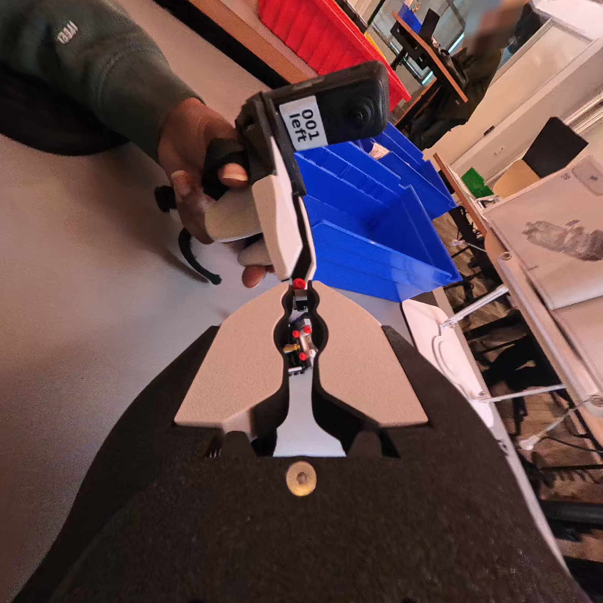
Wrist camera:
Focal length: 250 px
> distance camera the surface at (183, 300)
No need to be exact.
22 centimeters
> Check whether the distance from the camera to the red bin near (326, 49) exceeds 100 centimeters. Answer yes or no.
no
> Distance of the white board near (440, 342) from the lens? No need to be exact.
45 centimeters
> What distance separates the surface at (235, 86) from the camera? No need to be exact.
48 centimeters
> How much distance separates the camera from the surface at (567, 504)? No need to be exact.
41 centimeters
